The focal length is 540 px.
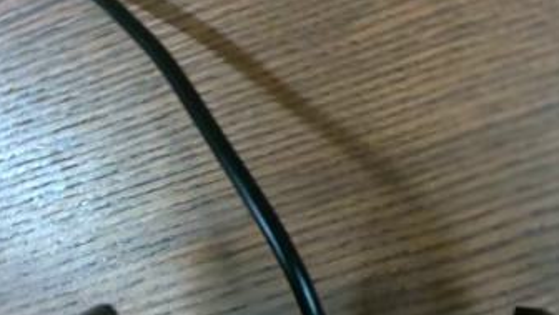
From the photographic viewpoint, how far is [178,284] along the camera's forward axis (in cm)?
11.7

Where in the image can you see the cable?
(247, 195)

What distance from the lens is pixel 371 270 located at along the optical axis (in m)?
0.11

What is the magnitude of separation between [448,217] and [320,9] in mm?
49

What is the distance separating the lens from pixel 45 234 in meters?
0.12

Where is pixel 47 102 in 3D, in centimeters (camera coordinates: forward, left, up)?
(11.6, 4.8, 1.2)

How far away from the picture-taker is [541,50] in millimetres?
99

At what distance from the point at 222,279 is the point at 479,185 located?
2.21 inches

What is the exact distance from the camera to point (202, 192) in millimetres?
113

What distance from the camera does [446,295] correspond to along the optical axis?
109 millimetres

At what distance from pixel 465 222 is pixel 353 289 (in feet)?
0.09

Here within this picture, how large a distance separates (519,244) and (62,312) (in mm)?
98

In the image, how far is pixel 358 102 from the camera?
0.11m

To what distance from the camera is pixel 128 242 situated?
0.12 meters

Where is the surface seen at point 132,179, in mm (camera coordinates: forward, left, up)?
(115, 30, -4)
